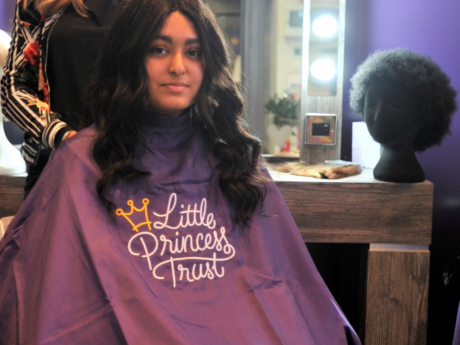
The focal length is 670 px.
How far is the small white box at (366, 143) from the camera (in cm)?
220.9
